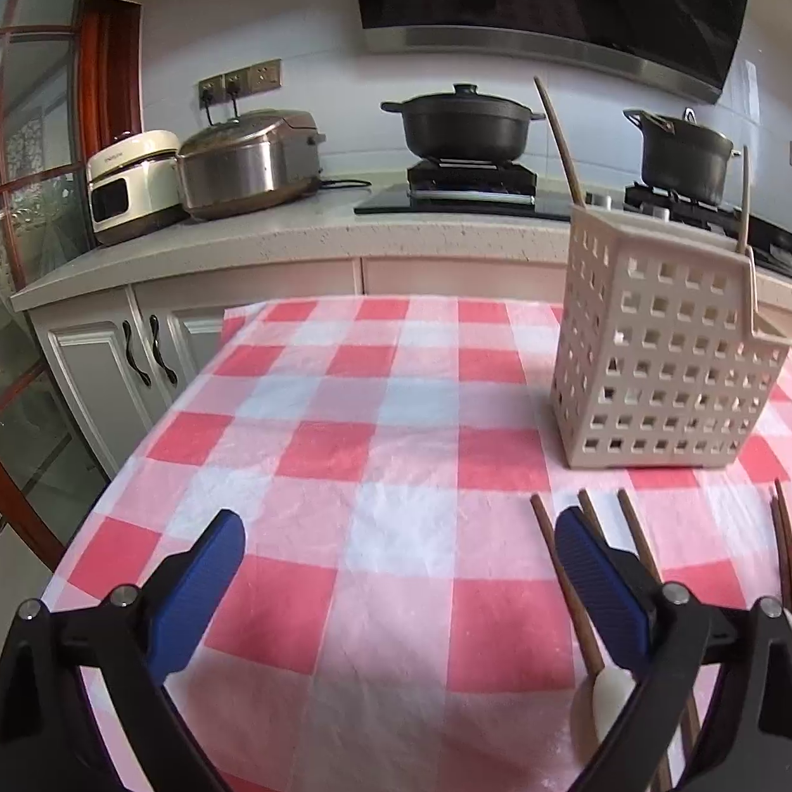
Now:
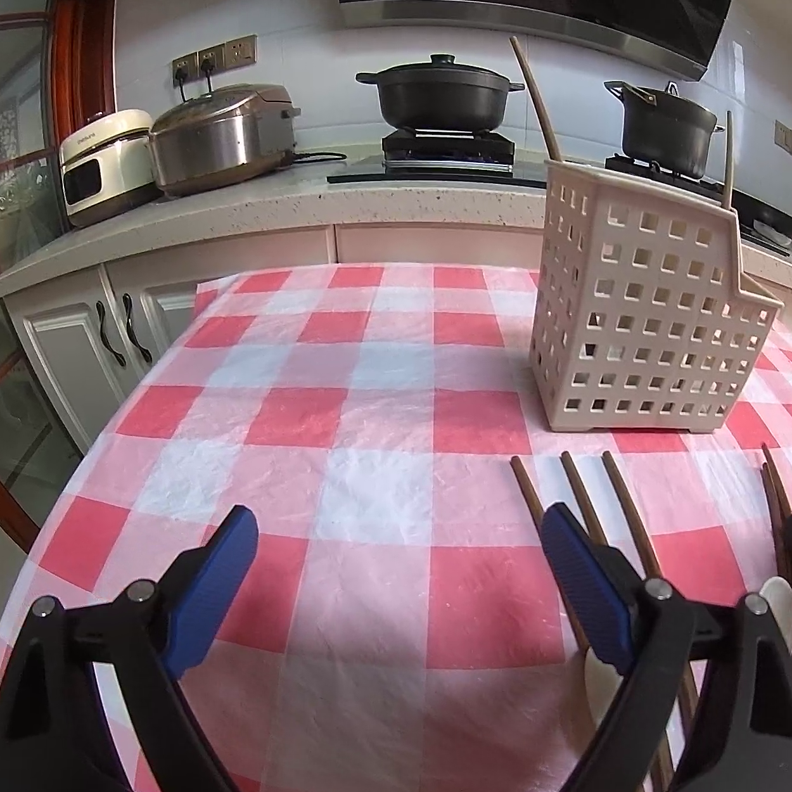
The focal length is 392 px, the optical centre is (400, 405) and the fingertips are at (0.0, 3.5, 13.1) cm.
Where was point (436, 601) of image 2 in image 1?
[457, 630]
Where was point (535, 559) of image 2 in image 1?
[550, 591]
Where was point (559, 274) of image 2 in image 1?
[581, 319]
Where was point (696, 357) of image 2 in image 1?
[710, 398]
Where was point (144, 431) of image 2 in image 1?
[175, 457]
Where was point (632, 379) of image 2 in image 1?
[648, 420]
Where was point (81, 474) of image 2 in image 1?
[111, 495]
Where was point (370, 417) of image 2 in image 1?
[397, 452]
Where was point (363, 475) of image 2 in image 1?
[390, 509]
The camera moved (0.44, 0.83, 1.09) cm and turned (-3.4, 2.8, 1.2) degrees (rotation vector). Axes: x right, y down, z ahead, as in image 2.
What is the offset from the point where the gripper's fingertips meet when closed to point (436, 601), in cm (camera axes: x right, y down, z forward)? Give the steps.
Match in image 1: (457, 630)
Lens distortion: too large to triangulate
Depth by eye ≈ 14.9 cm
Right of the camera ≈ 1.5 cm
Down from the camera ≈ 8.2 cm
From the fingertips = (right, down, depth) − fingertips = (1.5, 8.2, 14.9) − (0.0, 3.5, 13.1) = (1.5, 4.7, 1.8) cm
Between the fingers? no
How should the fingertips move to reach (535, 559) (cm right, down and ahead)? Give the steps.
Match in image 1: (550, 591)
Lens distortion: too large to triangulate
Depth by eye ≈ 16.2 cm
Right of the camera ≈ 6.2 cm
Down from the camera ≈ 7.0 cm
From the fingertips = (right, down, depth) − fingertips = (6.2, 7.0, 16.2) − (0.0, 3.5, 13.1) = (6.2, 3.5, 3.1) cm
Between the fingers? no
